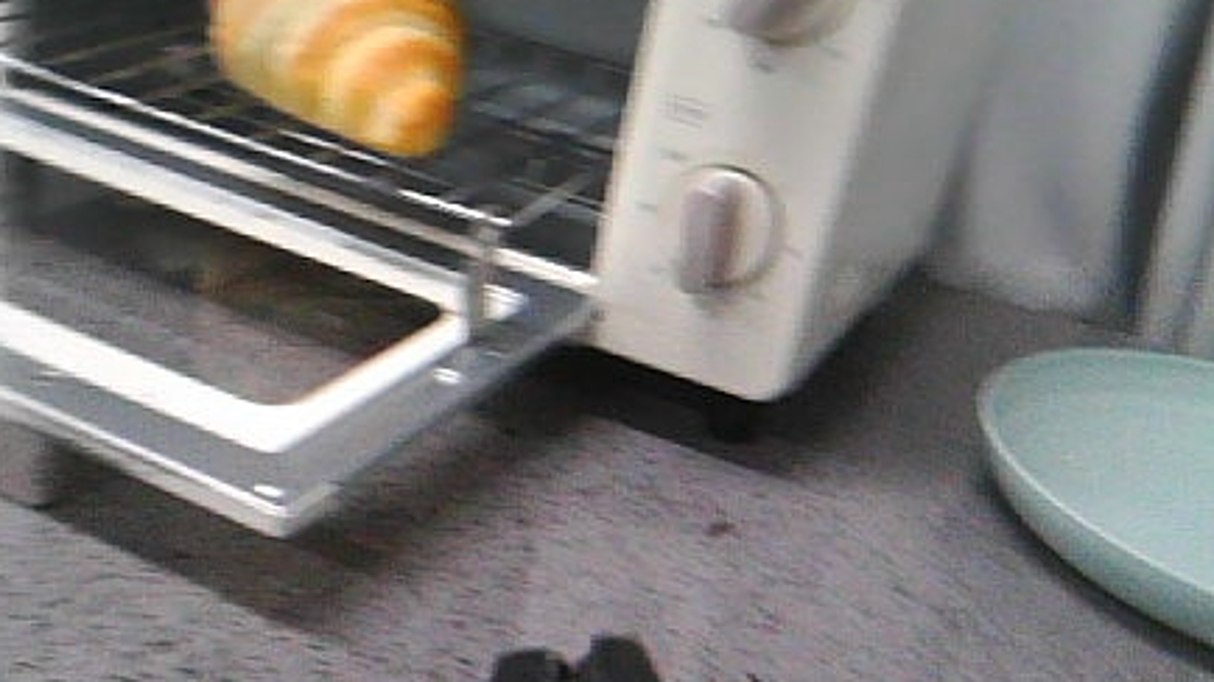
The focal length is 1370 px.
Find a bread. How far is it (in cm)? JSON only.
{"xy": [339, 34], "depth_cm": 42.9}
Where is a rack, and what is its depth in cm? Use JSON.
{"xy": [99, 62], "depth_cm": 56.8}
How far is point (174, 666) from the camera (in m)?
0.300
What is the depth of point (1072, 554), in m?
0.393
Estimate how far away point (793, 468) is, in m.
0.439
